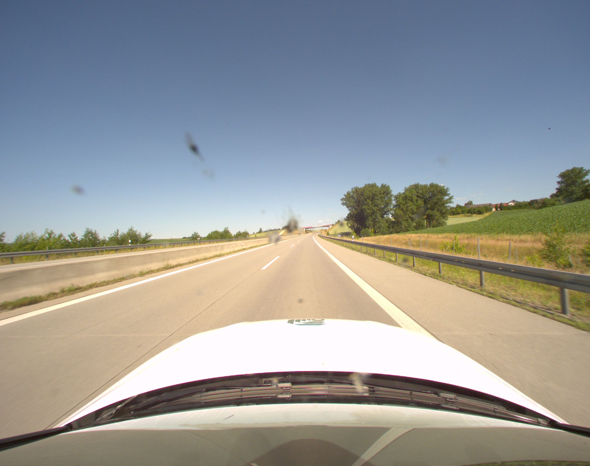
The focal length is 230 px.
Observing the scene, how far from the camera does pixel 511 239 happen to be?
2825 centimetres

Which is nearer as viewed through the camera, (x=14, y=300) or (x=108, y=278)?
(x=14, y=300)

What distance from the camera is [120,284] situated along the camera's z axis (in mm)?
7561

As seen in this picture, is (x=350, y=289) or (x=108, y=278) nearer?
(x=350, y=289)

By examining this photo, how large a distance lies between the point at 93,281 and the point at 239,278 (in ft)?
14.4

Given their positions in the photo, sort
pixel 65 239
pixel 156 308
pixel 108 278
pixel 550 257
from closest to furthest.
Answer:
pixel 156 308 < pixel 108 278 < pixel 550 257 < pixel 65 239

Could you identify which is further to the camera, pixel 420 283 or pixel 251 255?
pixel 251 255

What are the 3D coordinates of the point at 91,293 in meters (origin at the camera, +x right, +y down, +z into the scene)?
(-5.52, 1.63, 6.41)

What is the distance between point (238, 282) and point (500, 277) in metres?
8.46

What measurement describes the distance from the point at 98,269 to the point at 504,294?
1166 cm

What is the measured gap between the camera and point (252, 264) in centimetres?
1186

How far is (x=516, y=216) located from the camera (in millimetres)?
57246

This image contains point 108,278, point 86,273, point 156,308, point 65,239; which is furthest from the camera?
point 65,239

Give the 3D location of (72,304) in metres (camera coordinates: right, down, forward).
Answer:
(-5.03, 1.61, 5.38)

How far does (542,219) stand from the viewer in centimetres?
4176

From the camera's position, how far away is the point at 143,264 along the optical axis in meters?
9.66

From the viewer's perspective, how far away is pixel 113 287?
23.5 ft

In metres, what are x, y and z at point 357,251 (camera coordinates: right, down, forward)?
(5.36, 1.52, 19.29)

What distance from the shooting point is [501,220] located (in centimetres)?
5479

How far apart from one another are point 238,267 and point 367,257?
810 centimetres

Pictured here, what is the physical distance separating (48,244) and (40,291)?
24.3m

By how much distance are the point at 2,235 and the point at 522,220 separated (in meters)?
73.9

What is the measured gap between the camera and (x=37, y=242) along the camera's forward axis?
2330cm
